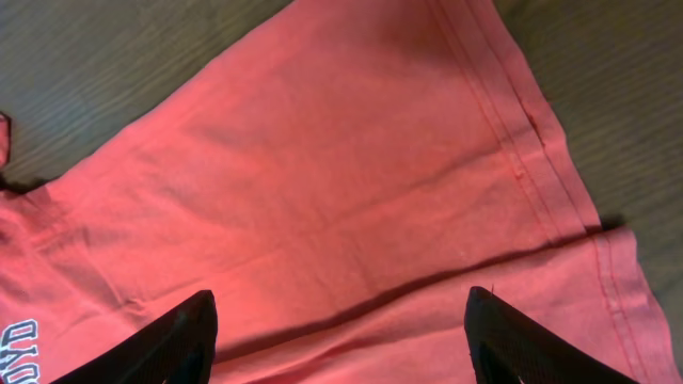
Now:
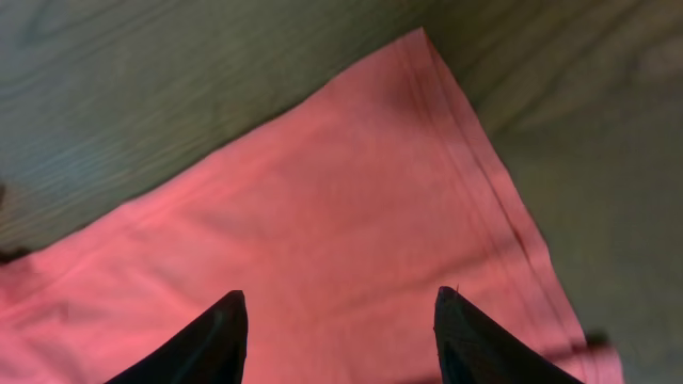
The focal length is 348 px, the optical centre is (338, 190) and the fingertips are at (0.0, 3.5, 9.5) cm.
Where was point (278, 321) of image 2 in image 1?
[288, 228]
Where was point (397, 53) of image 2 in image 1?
out of view
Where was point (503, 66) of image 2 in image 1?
out of view
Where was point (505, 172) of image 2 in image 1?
[519, 54]
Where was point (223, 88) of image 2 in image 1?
out of view
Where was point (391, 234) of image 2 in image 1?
[399, 132]
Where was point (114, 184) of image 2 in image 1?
[118, 106]
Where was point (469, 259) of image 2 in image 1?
[480, 151]
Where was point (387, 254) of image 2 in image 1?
[396, 153]
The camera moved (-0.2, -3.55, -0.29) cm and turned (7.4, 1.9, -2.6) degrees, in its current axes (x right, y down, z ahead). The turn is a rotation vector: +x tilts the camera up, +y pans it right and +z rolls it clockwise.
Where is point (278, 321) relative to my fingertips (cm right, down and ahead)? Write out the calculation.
Match in image 1: (288, 228)
Lens distortion: small
With the camera's turn undone = (288, 228) rotated by (-7.4, -1.9, 2.6) degrees = (272, 272)
Disparity in y = 272 - 321 = -49 px
Pixels from centre = 272 - 190 = 82 px
Depth = (focal length · move down - pixels from centre · move ahead) / disparity = (348 · (-3.55) - 82 · (-0.29)) / (-49) = (-1235.4 - (-23.78)) / (-49) = -1211.62 / (-49) = 24.7 cm
Right of the camera = (x - centre x) · depth / focal length = (278 - 338) · 24.7 / 348 = -4.3 cm
Down from the camera = (y - centre y) · depth / focal length = (321 - 190) · 24.7 / 348 = 9.3 cm
From the fingertips = (right, down, depth) - fingertips = (-4.3, 9.3, 24.7) - (0.0, 3.5, 9.5) = (-4.3, 5.8, 15.2) cm
Is that point where the fingertips would close? no
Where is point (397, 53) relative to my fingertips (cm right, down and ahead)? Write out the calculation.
Match in image 1: out of view, so can't triangulate
Depth by eye ≈ 22.5 cm
Right of the camera = (x - centre x) · depth / focal length = (397 - 338) · 22.5 / 348 = 3.8 cm
Down from the camera = (y - centre y) · depth / focal length = (53 - 190) · 22.5 / 348 = -8.9 cm
From the fingertips = (right, down, depth) - fingertips = (3.8, -8.9, 22.5) - (0.0, 3.5, 9.5) = (3.8, -12.4, 13.0) cm
Is that point where the fingertips would close? no
